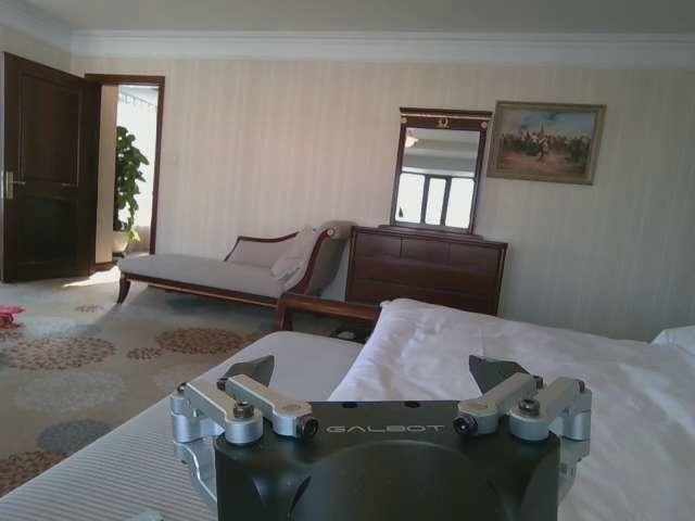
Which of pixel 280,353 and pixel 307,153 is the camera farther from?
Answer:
Pixel 307,153
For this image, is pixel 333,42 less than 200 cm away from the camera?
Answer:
No
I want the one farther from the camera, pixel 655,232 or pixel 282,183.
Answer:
Pixel 282,183
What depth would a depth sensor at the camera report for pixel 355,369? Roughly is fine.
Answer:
~103 cm
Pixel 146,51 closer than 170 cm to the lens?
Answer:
No
